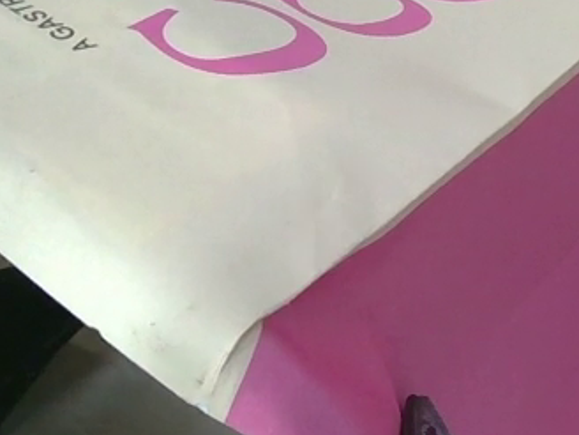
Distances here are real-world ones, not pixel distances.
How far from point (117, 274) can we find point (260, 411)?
0.084 feet

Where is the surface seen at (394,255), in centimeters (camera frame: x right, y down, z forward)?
(1.6, 0.6, 11.7)

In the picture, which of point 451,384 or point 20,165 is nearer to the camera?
point 20,165

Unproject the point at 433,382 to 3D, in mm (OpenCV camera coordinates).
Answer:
(26, 30, 135)

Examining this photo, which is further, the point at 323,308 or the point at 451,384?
the point at 451,384

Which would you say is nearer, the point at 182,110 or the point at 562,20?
the point at 182,110

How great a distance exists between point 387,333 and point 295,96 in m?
0.041

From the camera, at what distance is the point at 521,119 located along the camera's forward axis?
0.133 meters

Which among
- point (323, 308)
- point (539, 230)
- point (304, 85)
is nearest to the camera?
point (323, 308)

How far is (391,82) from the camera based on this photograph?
0.442 ft

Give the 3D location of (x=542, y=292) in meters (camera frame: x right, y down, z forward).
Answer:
(0.056, 0.016, 0.161)

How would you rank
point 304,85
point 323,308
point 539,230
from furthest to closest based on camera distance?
point 539,230 → point 304,85 → point 323,308

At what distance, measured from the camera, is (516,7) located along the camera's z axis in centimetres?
15.8

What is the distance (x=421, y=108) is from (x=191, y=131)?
0.038 meters

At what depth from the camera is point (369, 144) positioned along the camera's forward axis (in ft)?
0.399

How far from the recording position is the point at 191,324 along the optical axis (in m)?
0.099

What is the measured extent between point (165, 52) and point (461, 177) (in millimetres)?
54

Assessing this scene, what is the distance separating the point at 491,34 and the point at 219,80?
2.19 inches

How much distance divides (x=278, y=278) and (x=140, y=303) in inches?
0.70

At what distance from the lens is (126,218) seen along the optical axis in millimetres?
109

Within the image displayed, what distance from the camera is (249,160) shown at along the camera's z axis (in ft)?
0.385

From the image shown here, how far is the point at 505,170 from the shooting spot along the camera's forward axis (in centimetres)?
13.5

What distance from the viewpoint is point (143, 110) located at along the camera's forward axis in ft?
0.409
